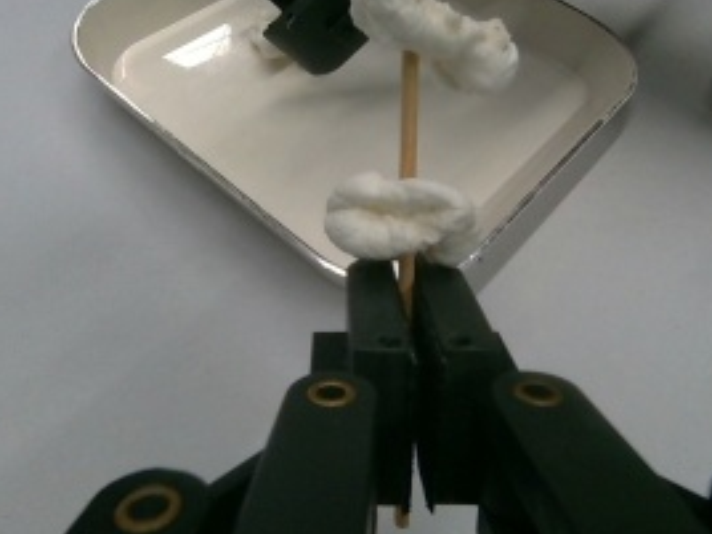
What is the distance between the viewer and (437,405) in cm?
7.4

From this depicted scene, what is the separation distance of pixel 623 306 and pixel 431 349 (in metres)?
0.116

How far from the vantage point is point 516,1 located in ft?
0.740

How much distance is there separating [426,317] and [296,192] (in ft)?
0.336

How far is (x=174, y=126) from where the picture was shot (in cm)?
18.3

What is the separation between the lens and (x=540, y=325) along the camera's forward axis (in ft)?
0.535

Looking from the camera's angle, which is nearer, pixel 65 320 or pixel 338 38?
pixel 65 320

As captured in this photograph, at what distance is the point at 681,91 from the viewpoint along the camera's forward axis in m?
0.229

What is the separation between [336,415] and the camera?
0.063m

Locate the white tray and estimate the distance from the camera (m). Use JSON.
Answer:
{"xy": [174, 110], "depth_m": 0.187}

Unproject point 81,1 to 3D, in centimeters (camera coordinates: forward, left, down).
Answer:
(21.5, 10.5, -10.1)

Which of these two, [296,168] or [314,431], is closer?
[314,431]

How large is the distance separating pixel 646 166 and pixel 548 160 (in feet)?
0.127

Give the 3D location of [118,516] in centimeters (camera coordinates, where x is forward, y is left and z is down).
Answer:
(5.2, 2.2, 2.3)

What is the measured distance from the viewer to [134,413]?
0.446 ft

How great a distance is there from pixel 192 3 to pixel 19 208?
0.102m

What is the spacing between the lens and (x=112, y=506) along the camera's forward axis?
5.4 centimetres

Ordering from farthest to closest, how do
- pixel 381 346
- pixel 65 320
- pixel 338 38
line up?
pixel 338 38 → pixel 65 320 → pixel 381 346
